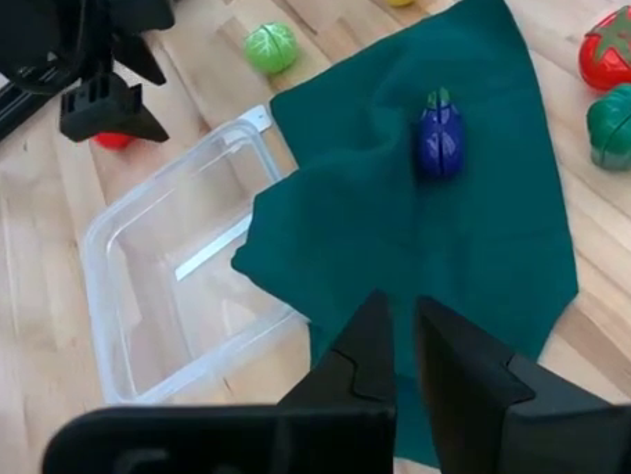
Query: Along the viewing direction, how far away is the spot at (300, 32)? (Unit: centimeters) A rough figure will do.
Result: 47cm
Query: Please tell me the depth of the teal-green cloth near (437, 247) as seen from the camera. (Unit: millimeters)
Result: 306mm
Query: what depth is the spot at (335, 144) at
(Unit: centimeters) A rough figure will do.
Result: 38cm
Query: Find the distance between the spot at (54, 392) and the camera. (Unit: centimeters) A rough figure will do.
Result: 41cm
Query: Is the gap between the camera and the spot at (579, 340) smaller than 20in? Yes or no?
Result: yes
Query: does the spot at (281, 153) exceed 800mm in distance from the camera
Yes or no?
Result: no
